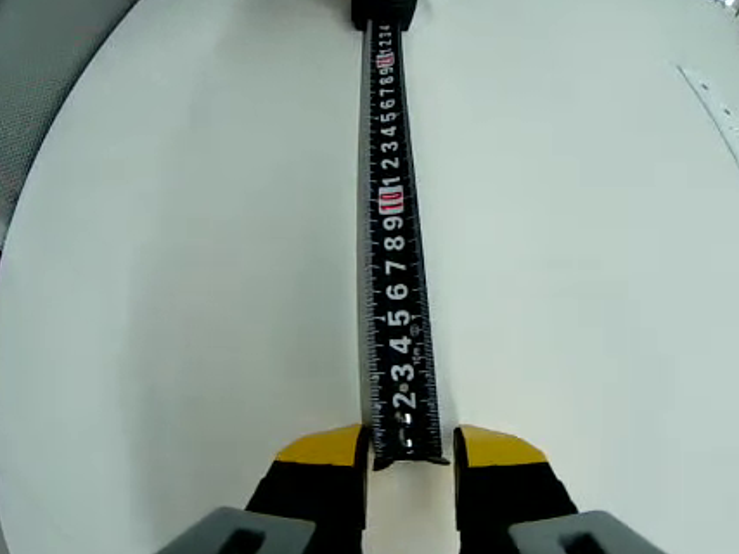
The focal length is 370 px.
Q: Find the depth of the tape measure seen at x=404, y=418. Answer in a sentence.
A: Seen from the camera, the tape measure seen at x=404, y=418 lies at a depth of 11.5 centimetres.
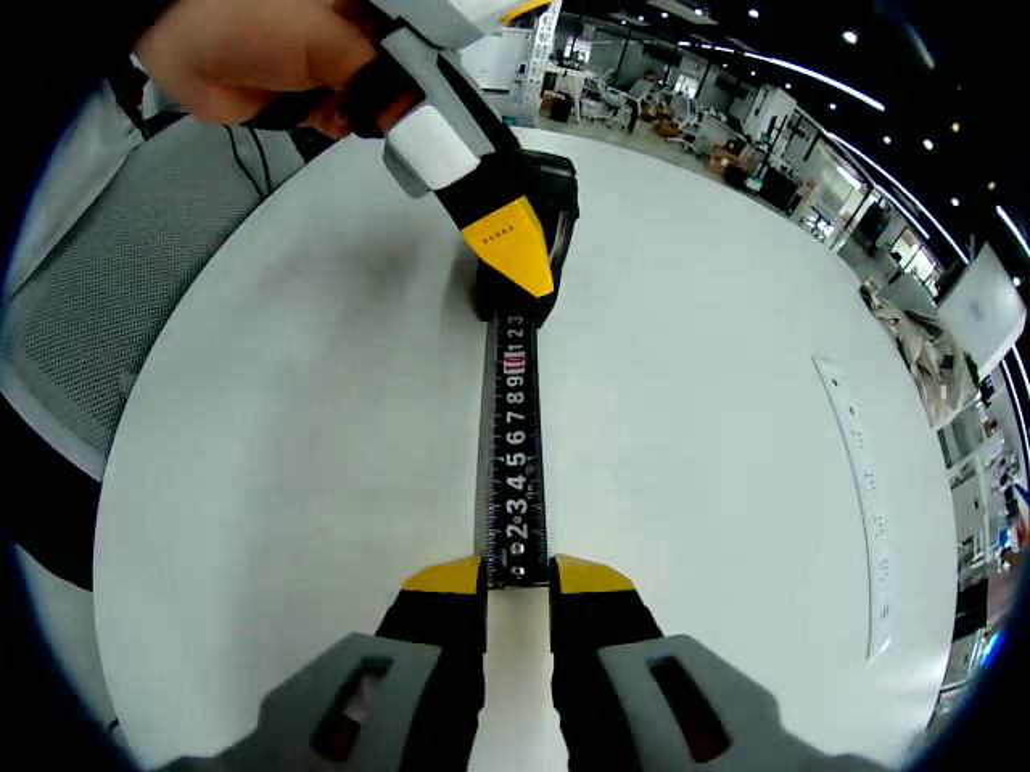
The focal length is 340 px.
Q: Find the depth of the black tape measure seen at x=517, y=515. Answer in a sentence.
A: Seen from the camera, the black tape measure seen at x=517, y=515 lies at a depth of 11.7 centimetres.
